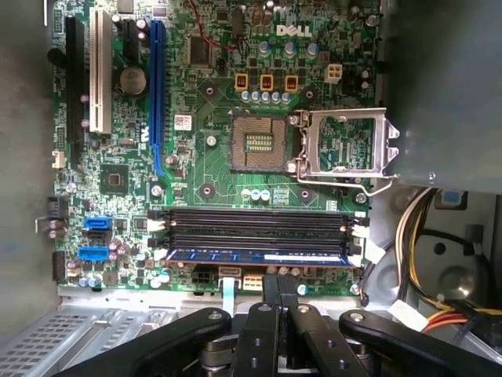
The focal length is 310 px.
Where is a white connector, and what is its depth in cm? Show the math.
Pixel: (100, 25)
Endpoints: (90, 70), (111, 70)
Apparent size = 111 - 90 = 21 px
True size: about 1.4 cm
Distance from the camera = focal length * true size / apparent size = 310 * 1.4 / 21 = 20.7 cm
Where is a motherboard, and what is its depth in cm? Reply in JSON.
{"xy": [185, 97], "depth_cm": 23.3}
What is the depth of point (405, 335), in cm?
9.5
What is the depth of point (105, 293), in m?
0.26
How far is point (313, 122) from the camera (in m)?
0.23
